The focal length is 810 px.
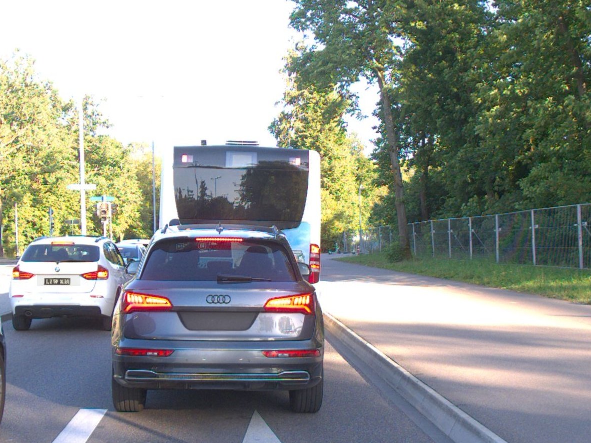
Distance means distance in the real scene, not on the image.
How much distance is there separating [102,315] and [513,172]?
27.2m

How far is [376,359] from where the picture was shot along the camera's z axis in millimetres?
9995

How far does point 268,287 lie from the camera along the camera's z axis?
6601mm

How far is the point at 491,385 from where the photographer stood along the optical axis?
24.9 feet

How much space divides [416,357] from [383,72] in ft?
105

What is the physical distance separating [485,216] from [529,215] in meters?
8.04

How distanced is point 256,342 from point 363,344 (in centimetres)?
482

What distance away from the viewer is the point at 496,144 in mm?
33928

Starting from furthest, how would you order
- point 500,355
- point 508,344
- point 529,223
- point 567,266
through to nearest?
1. point 529,223
2. point 567,266
3. point 508,344
4. point 500,355

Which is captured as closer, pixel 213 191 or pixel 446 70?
pixel 213 191

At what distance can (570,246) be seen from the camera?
96.8 feet

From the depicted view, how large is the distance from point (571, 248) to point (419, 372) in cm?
2067

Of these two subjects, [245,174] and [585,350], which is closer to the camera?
[585,350]

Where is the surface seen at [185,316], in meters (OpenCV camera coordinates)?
(-0.89, 0.74, 6.51)

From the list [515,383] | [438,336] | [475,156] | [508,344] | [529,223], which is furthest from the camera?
[475,156]

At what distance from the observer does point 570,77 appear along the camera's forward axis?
95.9 feet

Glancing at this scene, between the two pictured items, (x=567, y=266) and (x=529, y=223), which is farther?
(x=529, y=223)

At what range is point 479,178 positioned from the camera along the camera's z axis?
38727mm

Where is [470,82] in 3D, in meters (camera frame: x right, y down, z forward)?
(7.68, -5.85, 36.31)

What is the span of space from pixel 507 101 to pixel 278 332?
25.4 meters

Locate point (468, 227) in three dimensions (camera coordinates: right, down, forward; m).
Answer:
(7.70, 0.28, 36.54)

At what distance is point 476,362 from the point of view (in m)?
8.95

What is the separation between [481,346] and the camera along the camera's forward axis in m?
10.1
